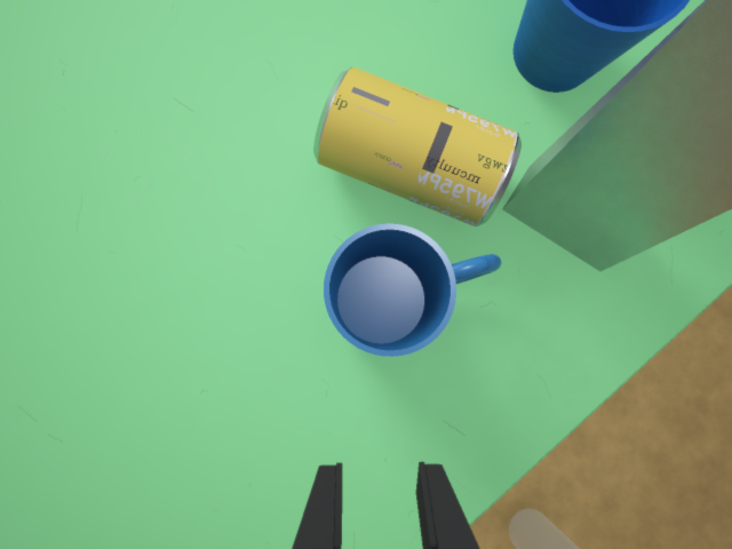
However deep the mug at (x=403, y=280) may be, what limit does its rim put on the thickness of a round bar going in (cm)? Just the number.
6.5

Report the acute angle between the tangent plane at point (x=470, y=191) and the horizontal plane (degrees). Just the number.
42

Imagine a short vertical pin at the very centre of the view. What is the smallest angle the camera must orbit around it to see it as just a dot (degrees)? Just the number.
7

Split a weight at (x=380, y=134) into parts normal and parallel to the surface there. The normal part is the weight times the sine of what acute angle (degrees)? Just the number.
68

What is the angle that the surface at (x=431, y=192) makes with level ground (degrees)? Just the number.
63

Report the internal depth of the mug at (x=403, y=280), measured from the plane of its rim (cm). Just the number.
8.3

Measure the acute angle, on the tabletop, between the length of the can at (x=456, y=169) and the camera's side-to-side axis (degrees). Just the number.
22

